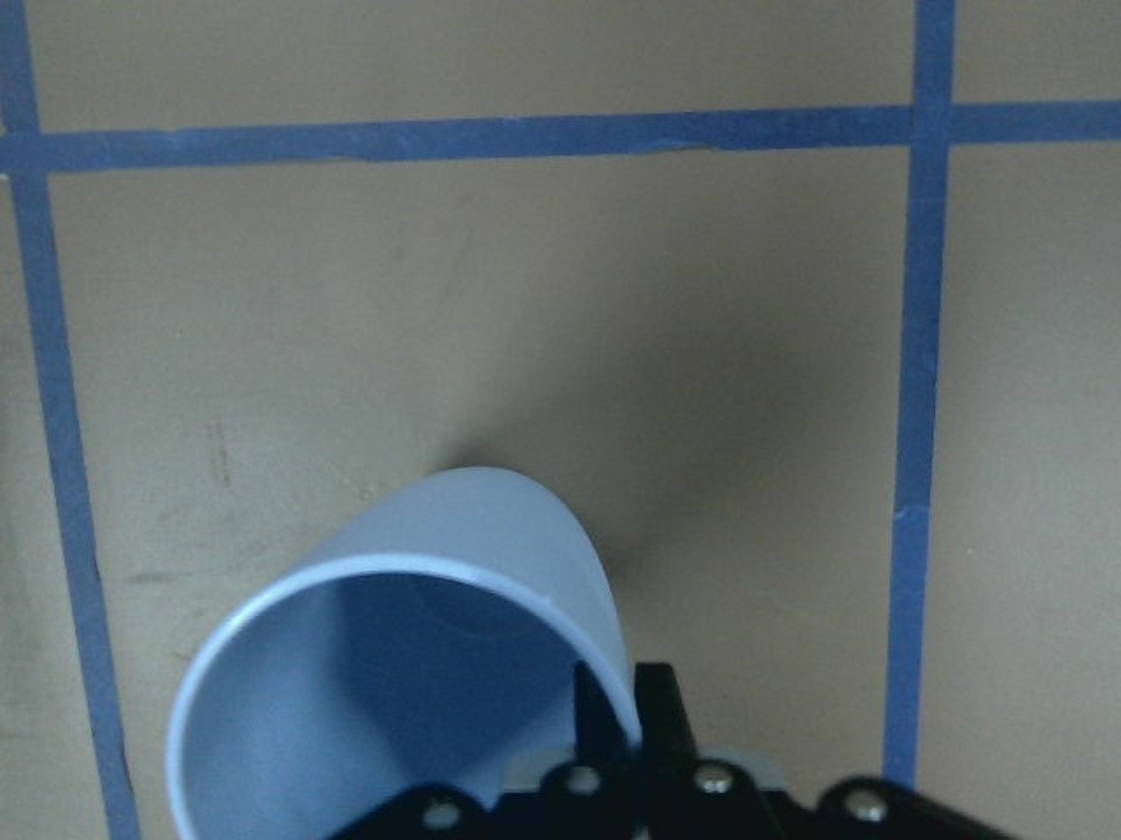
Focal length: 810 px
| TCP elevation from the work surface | 7 centimetres |
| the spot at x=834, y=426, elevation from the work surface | 0 centimetres |
